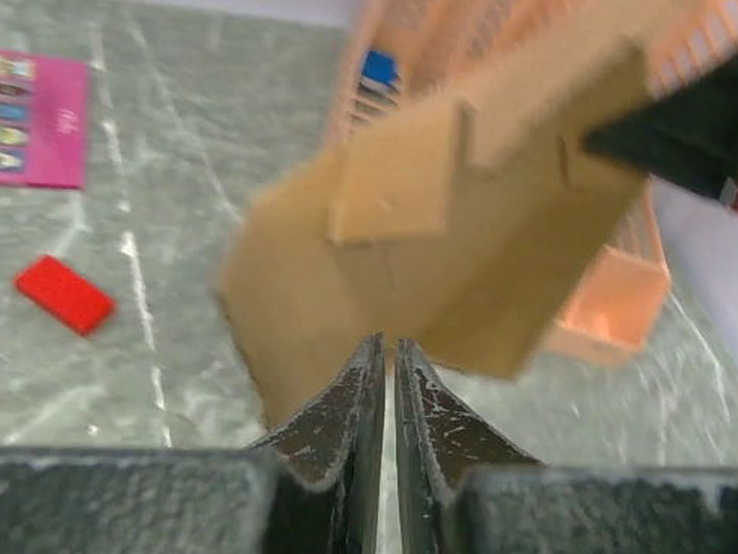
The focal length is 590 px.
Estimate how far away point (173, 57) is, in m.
0.556
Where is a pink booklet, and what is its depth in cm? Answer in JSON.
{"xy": [2, 114], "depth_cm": 44.6}
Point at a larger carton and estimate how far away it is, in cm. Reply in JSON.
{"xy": [522, 203], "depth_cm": 31.7}
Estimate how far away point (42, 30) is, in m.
0.510
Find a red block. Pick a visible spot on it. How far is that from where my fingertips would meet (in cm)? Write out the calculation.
Where the fingertips would meet: at (400, 357), depth ≈ 14.9 cm
Red block: at (48, 283), depth ≈ 38.8 cm
Ahead = object depth - fingertip depth = 38.8 - 14.9 = 23.9 cm
Right of the fingertips ≈ -23.2 cm
Down from the fingertips ≈ -1.9 cm
Straight-line distance = √(ahead² + right² + down²) = √(23.9² + (-23.2)² + (-1.9)²) = 33.4 cm
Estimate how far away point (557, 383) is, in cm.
53.6
